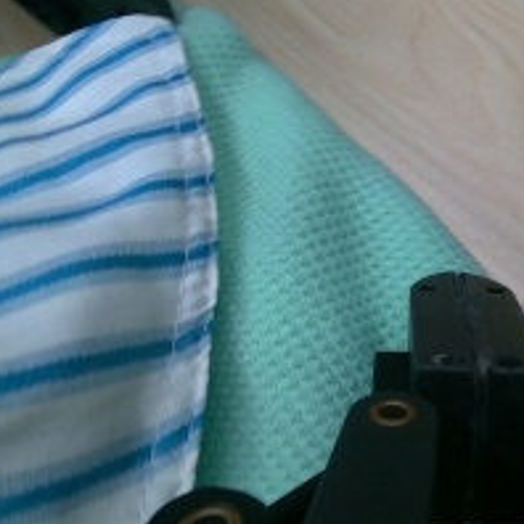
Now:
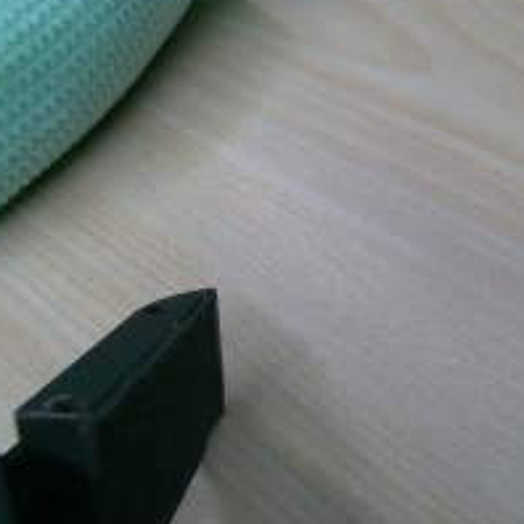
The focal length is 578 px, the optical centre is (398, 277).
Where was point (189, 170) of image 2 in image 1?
hidden
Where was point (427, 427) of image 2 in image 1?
out of view
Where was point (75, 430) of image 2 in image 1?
on the gripper
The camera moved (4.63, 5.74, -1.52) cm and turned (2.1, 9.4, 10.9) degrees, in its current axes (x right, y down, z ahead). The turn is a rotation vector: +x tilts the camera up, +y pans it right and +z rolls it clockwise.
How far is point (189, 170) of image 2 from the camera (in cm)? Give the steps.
In image 1: hidden, so can't triangulate
Depth ≈ 12.8 cm
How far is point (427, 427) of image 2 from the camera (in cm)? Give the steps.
In image 1: out of view, so can't triangulate
Depth ≈ 10.1 cm
